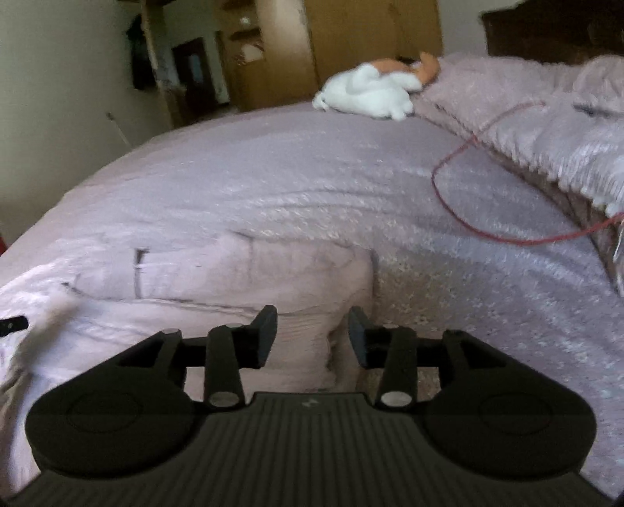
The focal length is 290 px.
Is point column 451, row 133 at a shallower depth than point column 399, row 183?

No

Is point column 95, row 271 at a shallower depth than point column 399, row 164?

Yes

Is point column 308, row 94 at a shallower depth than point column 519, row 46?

No

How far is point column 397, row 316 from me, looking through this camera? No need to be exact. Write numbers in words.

Nine inches

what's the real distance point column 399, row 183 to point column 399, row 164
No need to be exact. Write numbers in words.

Three inches

